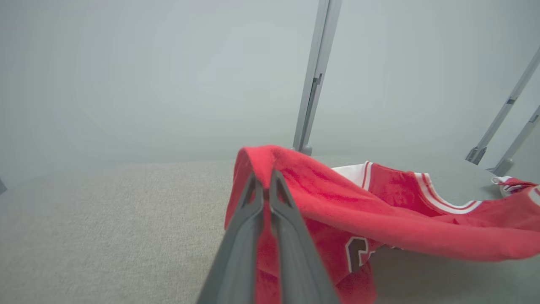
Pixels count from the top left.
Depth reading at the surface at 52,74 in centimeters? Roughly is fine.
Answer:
49 centimetres
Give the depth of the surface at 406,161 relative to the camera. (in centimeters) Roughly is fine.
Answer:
50 centimetres
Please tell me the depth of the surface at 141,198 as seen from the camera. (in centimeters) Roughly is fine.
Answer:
31 centimetres
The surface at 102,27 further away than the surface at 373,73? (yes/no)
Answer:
no
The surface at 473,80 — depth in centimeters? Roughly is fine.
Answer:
82 centimetres
